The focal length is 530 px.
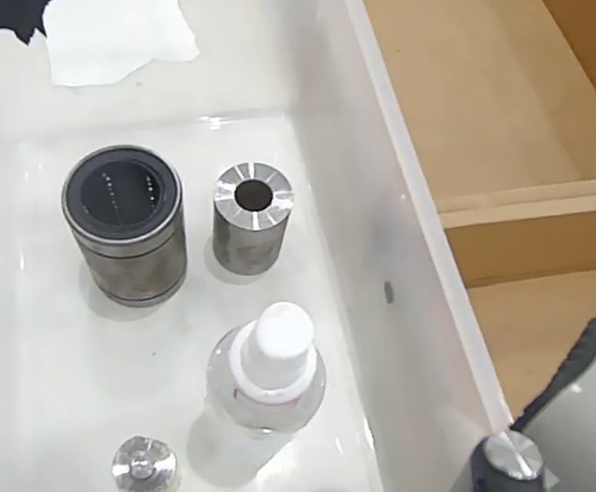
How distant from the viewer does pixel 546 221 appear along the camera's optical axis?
0.839 feet

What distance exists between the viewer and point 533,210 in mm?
251

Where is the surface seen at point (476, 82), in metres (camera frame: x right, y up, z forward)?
(0.119, 0.111, 0.379)

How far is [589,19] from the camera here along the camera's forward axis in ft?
1.28

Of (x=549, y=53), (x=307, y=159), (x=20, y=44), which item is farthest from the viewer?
(x=549, y=53)

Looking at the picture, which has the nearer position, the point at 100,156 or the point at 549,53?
the point at 100,156

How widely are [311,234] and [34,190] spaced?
0.536ft

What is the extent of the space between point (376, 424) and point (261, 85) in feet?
0.68

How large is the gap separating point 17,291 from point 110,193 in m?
0.08

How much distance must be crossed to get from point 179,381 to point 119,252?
0.08 metres

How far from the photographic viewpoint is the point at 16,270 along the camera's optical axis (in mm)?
274

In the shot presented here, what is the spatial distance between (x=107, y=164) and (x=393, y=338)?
0.494ft

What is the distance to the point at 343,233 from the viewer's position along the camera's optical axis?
29.2 cm

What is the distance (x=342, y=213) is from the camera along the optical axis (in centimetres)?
28.9

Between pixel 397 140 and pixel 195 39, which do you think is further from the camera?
pixel 195 39

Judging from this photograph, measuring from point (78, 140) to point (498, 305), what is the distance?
264 mm

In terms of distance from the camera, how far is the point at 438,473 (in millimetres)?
210

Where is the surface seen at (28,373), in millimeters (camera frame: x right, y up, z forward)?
(-137, -64, 250)

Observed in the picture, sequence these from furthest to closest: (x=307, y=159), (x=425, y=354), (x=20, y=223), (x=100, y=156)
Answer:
1. (x=307, y=159)
2. (x=20, y=223)
3. (x=100, y=156)
4. (x=425, y=354)

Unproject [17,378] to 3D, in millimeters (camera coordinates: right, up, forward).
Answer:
(-142, -66, 247)

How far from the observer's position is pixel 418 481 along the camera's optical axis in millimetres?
228

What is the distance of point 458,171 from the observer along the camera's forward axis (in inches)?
13.48

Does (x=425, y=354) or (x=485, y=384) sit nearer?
(x=485, y=384)
